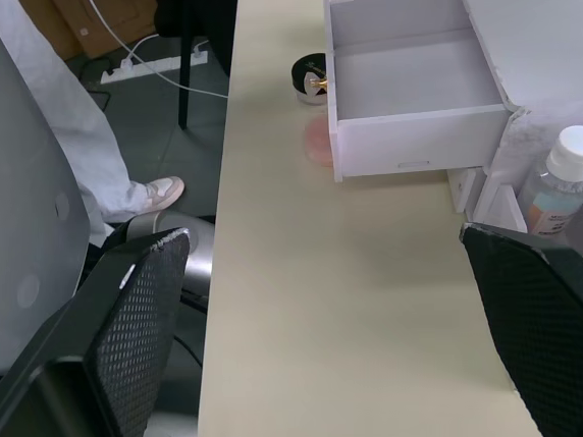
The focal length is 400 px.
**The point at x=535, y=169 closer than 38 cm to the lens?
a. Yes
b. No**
a. Yes

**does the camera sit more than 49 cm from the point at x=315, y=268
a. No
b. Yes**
a. No

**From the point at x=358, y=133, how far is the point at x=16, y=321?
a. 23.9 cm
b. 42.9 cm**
a. 23.9 cm

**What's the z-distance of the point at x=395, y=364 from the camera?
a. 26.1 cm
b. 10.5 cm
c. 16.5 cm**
a. 26.1 cm

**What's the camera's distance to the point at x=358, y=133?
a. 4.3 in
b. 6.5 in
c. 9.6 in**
c. 9.6 in

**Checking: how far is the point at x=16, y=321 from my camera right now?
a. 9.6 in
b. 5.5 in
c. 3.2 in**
a. 9.6 in

